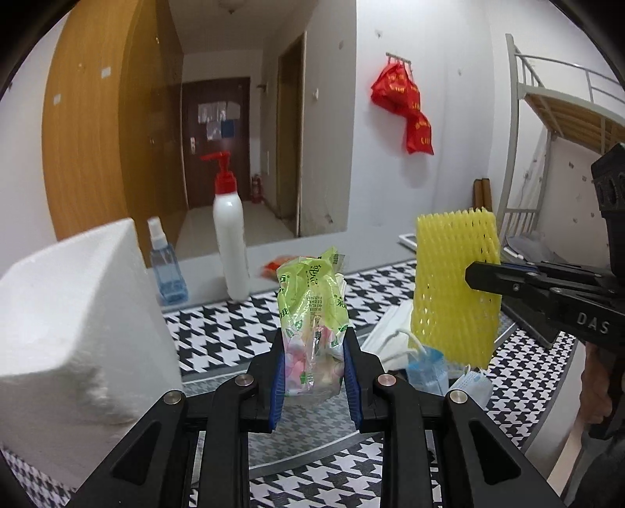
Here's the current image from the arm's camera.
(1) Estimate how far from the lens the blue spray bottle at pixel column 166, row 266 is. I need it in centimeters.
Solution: ~29.0 cm
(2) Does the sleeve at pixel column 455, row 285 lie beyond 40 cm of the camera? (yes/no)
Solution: no
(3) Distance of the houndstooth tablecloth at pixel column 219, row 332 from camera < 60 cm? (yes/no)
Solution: yes
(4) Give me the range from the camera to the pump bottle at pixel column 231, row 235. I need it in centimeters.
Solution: ~27.8 cm
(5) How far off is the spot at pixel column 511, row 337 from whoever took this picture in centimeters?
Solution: ~25.6 cm
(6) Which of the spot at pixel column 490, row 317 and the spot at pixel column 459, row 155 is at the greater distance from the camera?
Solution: the spot at pixel column 459, row 155
